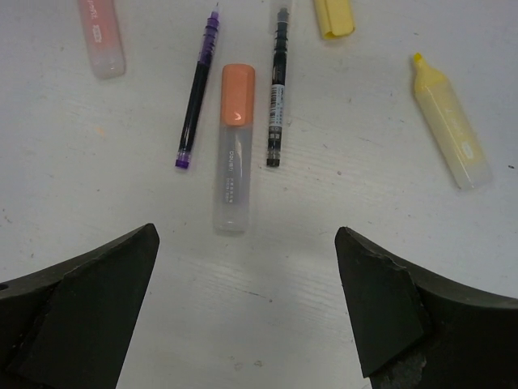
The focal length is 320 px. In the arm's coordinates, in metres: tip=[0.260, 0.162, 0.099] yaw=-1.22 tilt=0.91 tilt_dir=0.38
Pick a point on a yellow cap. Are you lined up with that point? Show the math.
Yellow cap: at (338, 14)
Going straight down, the gripper lands at: (256, 224)
Error right in the image ≈ 0.056 m
Error up in the image ≈ 0.145 m
Image right, in the arm's axes = (cos(yaw), sin(yaw)) = (cos(-1.22), sin(-1.22)) = (0.344, -0.939)
Image up, in the arm's axes = (-sin(yaw), cos(yaw)) = (0.939, 0.344)
Move = error right · image right + error up · image up = 0.056 · (0.344, -0.939) + 0.145 · (0.939, 0.344) = (0.155, -0.003) m
Goal = tip + move = (0.260, 0.162) + (0.155, -0.003) = (0.415, 0.159) m
Length of the move = √(0.155² + (-0.003)²) = 0.155 m
Lined up (within 0.02 m)? 0.155 ≥ 0.02, so no
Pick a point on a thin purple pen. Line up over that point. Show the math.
Thin purple pen: at (205, 57)
Going straight down, the gripper lands at: (256, 224)
Error right in the image ≈ -0.037 m
Error up in the image ≈ 0.120 m
Image right, in the arm's axes = (cos(yaw), sin(yaw)) = (cos(-1.22), sin(-1.22)) = (0.344, -0.939)
Image up, in the arm's axes = (-sin(yaw), cos(yaw)) = (0.939, 0.344)
Move = error right · image right + error up · image up = -0.037 · (0.344, -0.939) + 0.120 · (0.939, 0.344) = (0.100, 0.076) m
Goal = tip + move = (0.260, 0.162) + (0.100, 0.076) = (0.360, 0.238) m
Length of the move = √(0.100² + 0.076²) = 0.126 m
Already lined up (within 0.02 m)? 0.126 ≥ 0.02, so no
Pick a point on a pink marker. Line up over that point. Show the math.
Pink marker: at (98, 12)
Going straight down, the gripper lands at: (256, 224)
Error right in the image ≈ -0.113 m
Error up in the image ≈ 0.151 m
Image right, in the arm's axes = (cos(yaw), sin(yaw)) = (cos(-1.22), sin(-1.22)) = (0.344, -0.939)
Image up, in the arm's axes = (-sin(yaw), cos(yaw)) = (0.939, 0.344)
Move = error right · image right + error up · image up = -0.113 · (0.344, -0.939) + 0.151 · (0.939, 0.344) = (0.103, 0.158) m
Goal = tip + move = (0.260, 0.162) + (0.103, 0.158) = (0.363, 0.320) m
Length of the move = √(0.103² + 0.158²) = 0.189 m
Already lined up (within 0.02 m)? 0.189 ≥ 0.02, so no
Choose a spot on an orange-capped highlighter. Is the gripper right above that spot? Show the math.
Orange-capped highlighter: at (238, 84)
Going straight down, the gripper lands at: (256, 224)
Error right in the image ≈ -0.012 m
Error up in the image ≈ 0.097 m
Image right, in the arm's axes = (cos(yaw), sin(yaw)) = (cos(-1.22), sin(-1.22)) = (0.344, -0.939)
Image up, in the arm's axes = (-sin(yaw), cos(yaw)) = (0.939, 0.344)
Move = error right · image right + error up · image up = -0.012 · (0.344, -0.939) + 0.097 · (0.939, 0.344) = (0.087, 0.045) m
Goal = tip + move = (0.260, 0.162) + (0.087, 0.045) = (0.347, 0.207) m
Length of the move = √(0.087² + 0.045²) = 0.098 m
Lined up (within 0.02 m)? 0.098 ≥ 0.02, so no
